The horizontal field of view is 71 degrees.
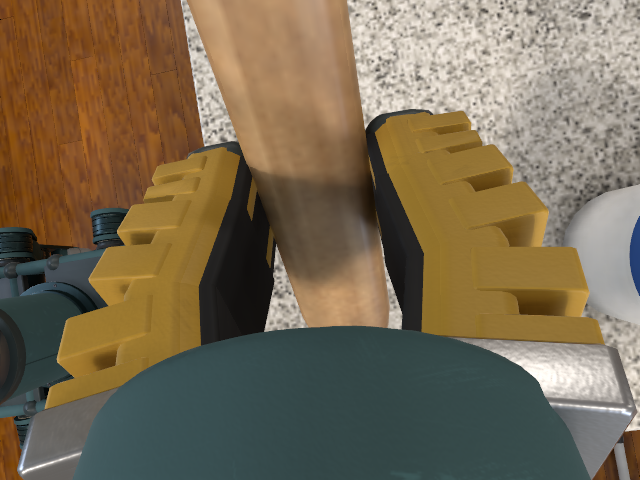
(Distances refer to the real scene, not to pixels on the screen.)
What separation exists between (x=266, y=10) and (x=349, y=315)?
9.6 centimetres

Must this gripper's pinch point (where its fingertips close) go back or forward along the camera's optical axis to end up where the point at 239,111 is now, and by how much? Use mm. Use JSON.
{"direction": "back", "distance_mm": 20}

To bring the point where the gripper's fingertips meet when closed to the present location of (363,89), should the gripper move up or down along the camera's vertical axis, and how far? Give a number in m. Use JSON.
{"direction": "up", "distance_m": 0.125}

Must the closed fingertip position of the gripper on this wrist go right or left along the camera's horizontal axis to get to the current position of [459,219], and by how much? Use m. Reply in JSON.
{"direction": "right", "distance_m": 0.025}

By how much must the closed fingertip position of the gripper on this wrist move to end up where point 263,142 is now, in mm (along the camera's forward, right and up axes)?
(-15, -13, 12)

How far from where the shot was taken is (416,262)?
3.04 inches

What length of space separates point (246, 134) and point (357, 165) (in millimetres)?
27

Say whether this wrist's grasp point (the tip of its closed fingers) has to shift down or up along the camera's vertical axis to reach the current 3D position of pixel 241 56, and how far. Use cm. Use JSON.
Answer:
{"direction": "up", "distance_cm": 2.7}

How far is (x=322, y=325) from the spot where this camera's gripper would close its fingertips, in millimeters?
52

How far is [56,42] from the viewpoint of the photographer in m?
1.39

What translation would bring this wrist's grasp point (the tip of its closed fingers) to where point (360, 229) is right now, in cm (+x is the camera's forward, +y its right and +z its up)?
(0.4, 1.2, -0.7)

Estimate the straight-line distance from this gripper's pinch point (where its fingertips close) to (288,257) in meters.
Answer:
0.02

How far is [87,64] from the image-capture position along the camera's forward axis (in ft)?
4.52

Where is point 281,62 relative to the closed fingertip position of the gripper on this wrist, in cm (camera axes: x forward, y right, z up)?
(-2.8, -0.7, 2.6)

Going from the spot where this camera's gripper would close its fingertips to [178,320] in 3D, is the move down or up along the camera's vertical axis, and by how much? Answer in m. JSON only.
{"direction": "down", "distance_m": 0.024}

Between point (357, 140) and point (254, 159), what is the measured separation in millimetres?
25

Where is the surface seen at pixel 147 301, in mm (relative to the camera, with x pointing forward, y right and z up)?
(78, -30, -11)

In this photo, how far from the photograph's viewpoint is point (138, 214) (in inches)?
3.86

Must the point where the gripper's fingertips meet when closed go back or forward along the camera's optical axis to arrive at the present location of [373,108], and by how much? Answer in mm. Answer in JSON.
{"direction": "forward", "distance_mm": 282}

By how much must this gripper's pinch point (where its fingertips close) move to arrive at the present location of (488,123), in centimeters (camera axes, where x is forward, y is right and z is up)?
(27.1, 14.7, 9.1)
